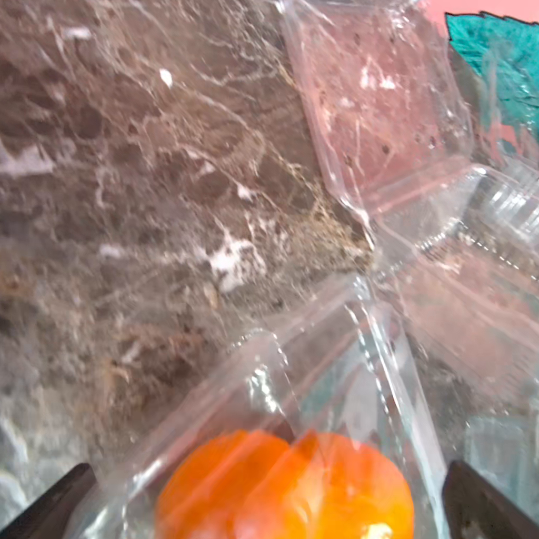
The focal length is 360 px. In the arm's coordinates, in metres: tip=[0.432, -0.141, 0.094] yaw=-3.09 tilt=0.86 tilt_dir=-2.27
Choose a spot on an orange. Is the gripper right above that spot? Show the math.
Orange: pixel (362, 529)
Where the gripper would land: (161, 421)
Gap right in the picture ≈ 0.059 m
Gap up in the picture ≈ -0.037 m
Picture right, in the arm's axes = (cos(yaw), sin(yaw)) = (cos(-3.09), sin(-3.09)) = (-0.999, -0.052)
Picture up, in the arm's axes = (-sin(yaw), cos(yaw)) = (0.052, -0.999)
Move = gap right * picture right + gap up * picture up = 0.059 * (-0.999, -0.052) + (-0.037) * (0.052, -0.999) = (-0.061, 0.034) m
Goal = tip + move = (0.432, -0.141) + (-0.061, 0.034) = (0.371, -0.107) m
Length of the move = sqrt((-0.061)^2 + 0.034^2) = 0.070 m
Lined up (within 0.02 m)? 0.070 >= 0.02, so no
